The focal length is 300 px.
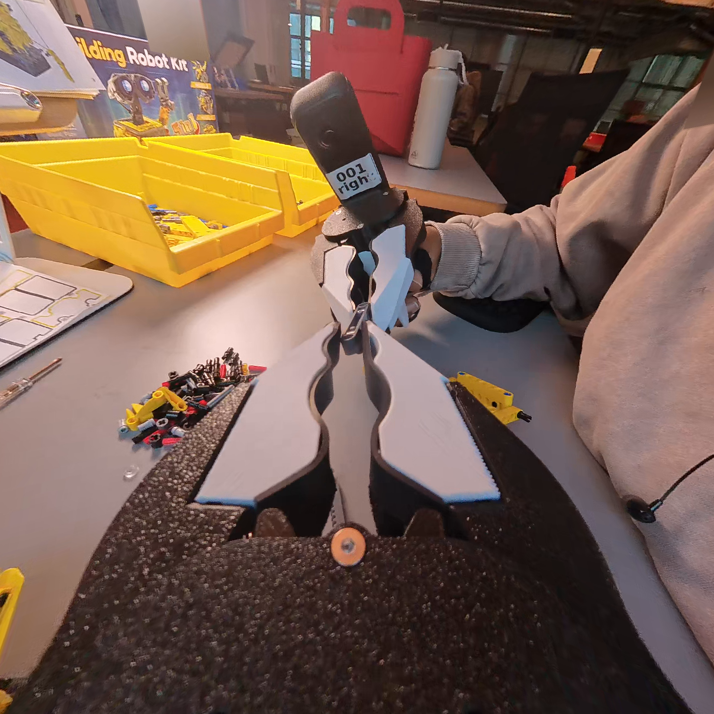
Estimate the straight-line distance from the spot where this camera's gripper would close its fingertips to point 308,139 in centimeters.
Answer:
15.5

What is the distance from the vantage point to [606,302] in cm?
26.7

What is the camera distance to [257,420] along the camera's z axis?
0.271 ft

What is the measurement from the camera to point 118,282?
34.6 cm

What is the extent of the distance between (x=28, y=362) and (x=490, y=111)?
6.240m

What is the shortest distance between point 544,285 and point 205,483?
0.438 meters

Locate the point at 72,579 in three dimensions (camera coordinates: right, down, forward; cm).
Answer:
(-14.3, 11.2, 15.0)

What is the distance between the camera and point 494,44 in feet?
14.928

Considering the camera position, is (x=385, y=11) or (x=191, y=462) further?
(x=385, y=11)

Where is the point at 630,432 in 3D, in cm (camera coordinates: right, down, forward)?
(19.2, 5.3, 21.0)

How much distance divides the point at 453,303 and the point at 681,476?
0.867 feet

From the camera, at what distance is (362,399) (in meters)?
0.262

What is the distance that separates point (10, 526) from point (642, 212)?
1.744 feet

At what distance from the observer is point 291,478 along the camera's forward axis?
2.64 inches

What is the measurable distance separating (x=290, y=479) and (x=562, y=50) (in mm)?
7008

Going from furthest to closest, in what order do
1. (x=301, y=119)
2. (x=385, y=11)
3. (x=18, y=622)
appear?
(x=385, y=11)
(x=301, y=119)
(x=18, y=622)

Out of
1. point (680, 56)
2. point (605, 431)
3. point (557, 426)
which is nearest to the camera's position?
point (605, 431)

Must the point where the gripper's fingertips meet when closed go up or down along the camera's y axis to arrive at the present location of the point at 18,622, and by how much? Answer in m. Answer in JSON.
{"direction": "down", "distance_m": 0.136}

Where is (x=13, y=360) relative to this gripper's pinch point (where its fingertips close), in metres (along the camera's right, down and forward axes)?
(-0.284, 0.018, 0.096)

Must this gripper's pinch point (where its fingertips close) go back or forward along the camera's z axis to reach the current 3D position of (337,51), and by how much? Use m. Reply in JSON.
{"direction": "forward", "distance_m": 0.665}

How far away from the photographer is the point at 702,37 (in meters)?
4.039

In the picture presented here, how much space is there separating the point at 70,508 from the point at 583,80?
4.706 feet

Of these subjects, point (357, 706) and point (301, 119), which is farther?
point (301, 119)

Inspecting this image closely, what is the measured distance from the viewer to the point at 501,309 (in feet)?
1.249

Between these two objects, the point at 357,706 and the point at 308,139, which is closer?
the point at 357,706

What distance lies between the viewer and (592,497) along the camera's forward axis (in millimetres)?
218

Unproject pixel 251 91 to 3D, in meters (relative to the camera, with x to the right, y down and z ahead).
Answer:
(-0.282, -0.714, 0.805)
